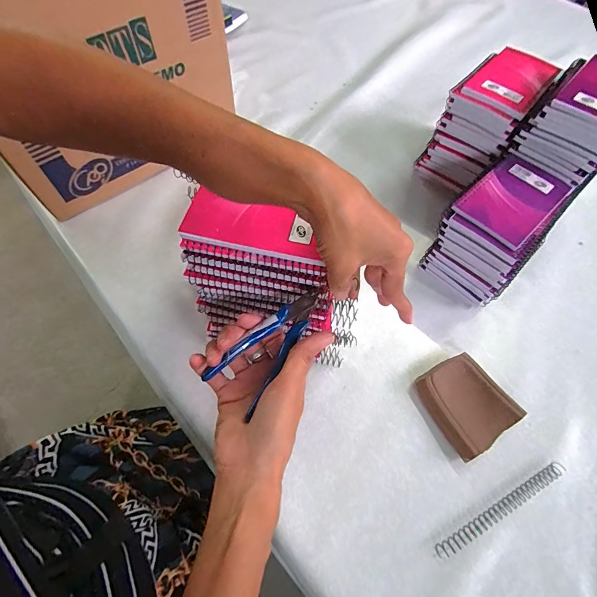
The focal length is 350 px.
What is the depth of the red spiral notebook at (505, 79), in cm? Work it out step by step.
Endpoints: (461, 91), (560, 69)
Actual size ≈ 13.1 cm
Apparent size = √((560 - 461)² + (91 - 69)²) = 101 px
Depth = focal length × actual size / apparent size = 350 × 13.1 / 101 = 45.4 cm
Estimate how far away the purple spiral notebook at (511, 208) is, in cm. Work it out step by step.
Endpoints: (539, 169), (486, 232)
Actual size ≈ 9.5 cm
Apparent size = √((539 - 486)² + (232 - 169)²) = 82 px
Depth = focal length × actual size / apparent size = 350 × 9.5 / 82 = 40.5 cm
